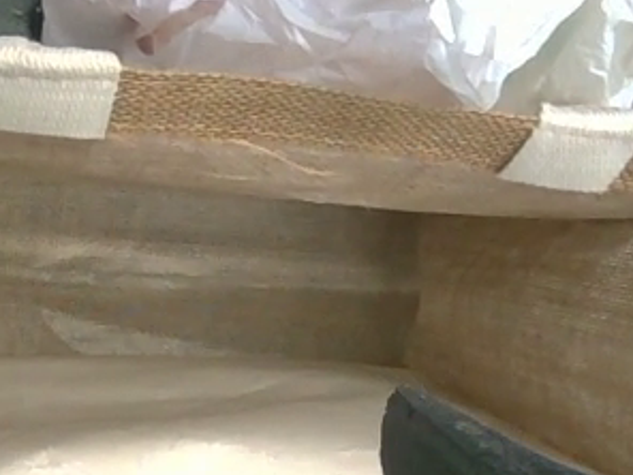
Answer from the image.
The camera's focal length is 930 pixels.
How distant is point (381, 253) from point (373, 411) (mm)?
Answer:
170 mm.
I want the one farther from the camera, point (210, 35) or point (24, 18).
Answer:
Point (24, 18).
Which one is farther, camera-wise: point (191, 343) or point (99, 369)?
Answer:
Point (191, 343).
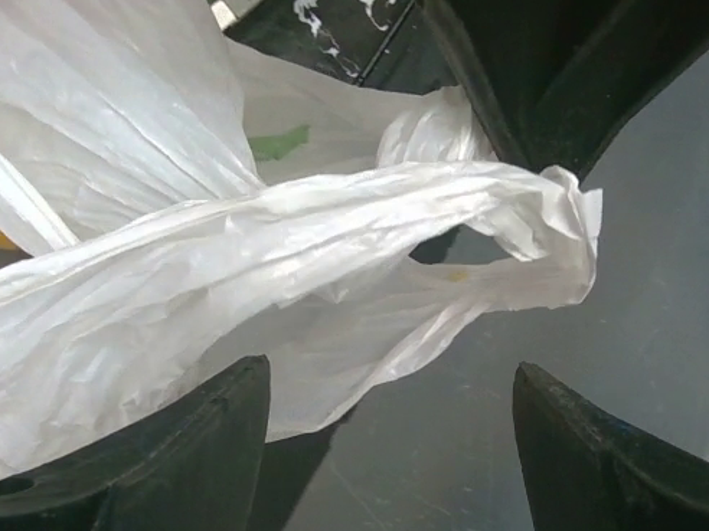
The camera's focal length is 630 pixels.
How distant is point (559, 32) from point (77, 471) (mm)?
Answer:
104 mm.
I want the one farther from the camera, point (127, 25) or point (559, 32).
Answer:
Point (127, 25).
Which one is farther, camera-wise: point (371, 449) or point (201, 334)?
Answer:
Point (371, 449).
